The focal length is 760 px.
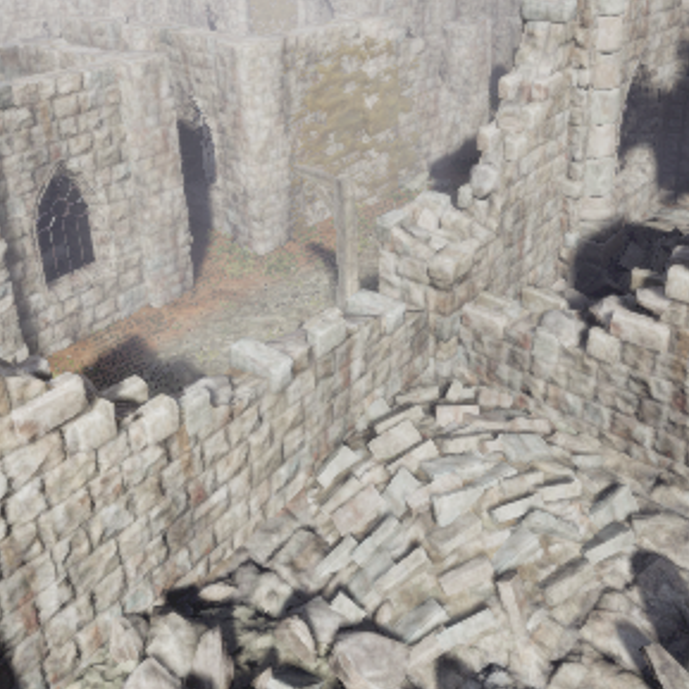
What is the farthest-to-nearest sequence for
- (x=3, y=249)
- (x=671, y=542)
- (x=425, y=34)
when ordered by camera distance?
(x=425, y=34) → (x=3, y=249) → (x=671, y=542)

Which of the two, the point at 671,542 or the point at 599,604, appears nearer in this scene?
the point at 599,604

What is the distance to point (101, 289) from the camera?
18.4 meters

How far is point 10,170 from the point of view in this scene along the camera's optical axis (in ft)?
50.3

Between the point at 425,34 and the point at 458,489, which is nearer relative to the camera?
the point at 458,489

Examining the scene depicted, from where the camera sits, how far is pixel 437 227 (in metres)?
12.8

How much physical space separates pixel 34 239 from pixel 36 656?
10.6 meters

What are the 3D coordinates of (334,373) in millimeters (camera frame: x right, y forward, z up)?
(-170, 10828, -318)

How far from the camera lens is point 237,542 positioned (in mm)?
10372

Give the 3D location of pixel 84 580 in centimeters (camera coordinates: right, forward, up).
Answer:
(-274, 833, -238)

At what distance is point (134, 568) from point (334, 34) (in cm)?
1692

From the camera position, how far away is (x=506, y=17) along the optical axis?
35.1 m

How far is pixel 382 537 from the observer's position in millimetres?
9936

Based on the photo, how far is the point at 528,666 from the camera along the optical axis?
29.9ft

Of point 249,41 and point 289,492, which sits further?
point 249,41

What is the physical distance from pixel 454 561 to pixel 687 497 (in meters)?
3.51

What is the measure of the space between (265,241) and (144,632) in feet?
47.1

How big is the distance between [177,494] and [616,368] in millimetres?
6161

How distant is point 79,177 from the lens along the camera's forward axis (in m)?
16.8

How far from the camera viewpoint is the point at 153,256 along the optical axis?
62.0 ft

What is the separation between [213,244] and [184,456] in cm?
1461

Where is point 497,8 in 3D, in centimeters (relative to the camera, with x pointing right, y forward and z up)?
(729, 3486, 1611)

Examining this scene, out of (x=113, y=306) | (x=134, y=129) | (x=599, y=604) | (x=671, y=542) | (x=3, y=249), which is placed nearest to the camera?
(x=599, y=604)
